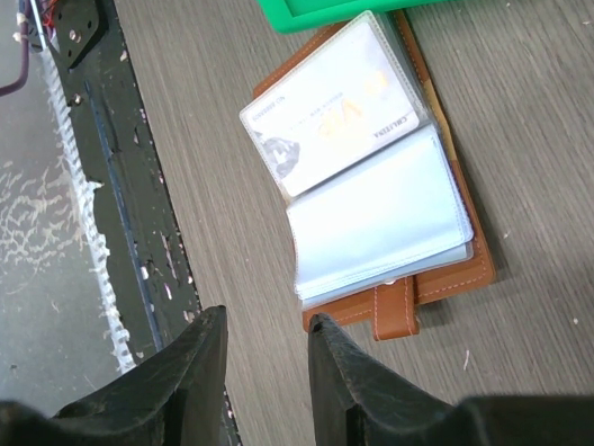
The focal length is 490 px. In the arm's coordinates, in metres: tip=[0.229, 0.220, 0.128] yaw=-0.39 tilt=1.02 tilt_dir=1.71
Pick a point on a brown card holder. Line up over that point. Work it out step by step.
Brown card holder: at (385, 303)
Spot straight below the gripper: (402, 294)
Offset right in the image ~ -0.009 m
Offset up in the image ~ -0.005 m
Image right, in the arm's axes = (cos(yaw), sin(yaw)) = (cos(-0.39), sin(-0.39)) = (0.925, -0.380)
Image up, in the arm's axes = (-sin(yaw), cos(yaw)) = (0.380, 0.925)
Move = offset right * image right + offset up * image up = -0.009 * (0.925, -0.380) + (-0.005) * (0.380, 0.925) = (-0.010, -0.001) m
Goal = tip + move = (0.229, 0.220) + (-0.010, -0.001) = (0.219, 0.219) m
Length of the move = sqrt((-0.010)**2 + (-0.001)**2) = 0.010 m
Lined up to begin with (within 0.02 m)? 0.010 < 0.02, so yes
